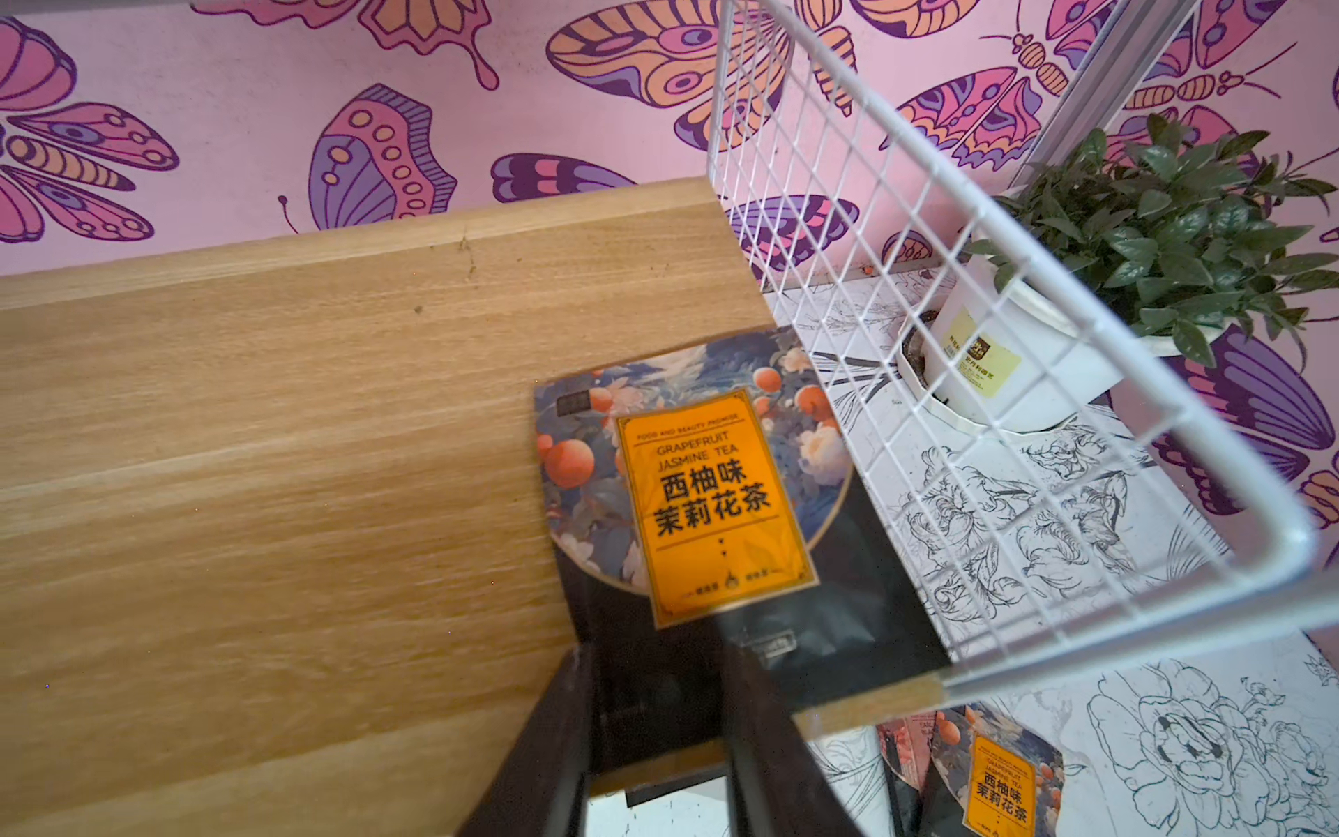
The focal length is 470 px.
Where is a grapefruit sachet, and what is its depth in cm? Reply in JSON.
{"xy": [713, 499], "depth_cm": 11.1}
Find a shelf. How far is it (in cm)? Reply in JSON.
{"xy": [289, 436], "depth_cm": 13.4}
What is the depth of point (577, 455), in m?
0.122
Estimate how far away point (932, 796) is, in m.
0.285
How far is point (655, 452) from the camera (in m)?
0.120
